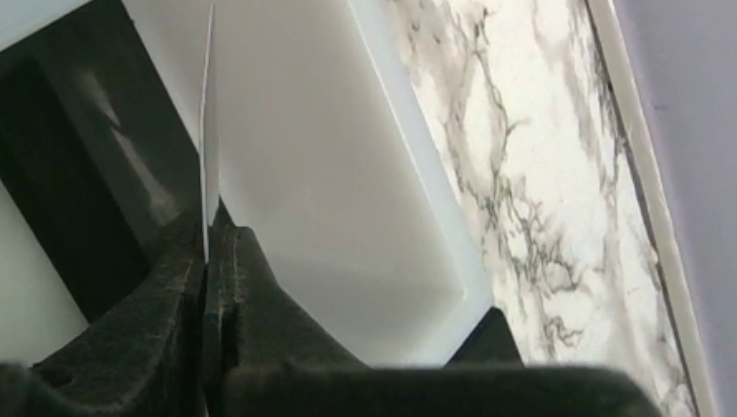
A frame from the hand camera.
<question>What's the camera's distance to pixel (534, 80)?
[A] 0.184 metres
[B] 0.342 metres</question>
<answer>B</answer>
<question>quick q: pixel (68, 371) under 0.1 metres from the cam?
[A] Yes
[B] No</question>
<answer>A</answer>
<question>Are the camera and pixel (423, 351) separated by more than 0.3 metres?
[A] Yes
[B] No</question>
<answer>B</answer>
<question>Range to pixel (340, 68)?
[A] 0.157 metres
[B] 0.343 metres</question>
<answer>A</answer>
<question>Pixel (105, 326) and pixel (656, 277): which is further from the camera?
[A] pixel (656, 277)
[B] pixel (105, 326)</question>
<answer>A</answer>
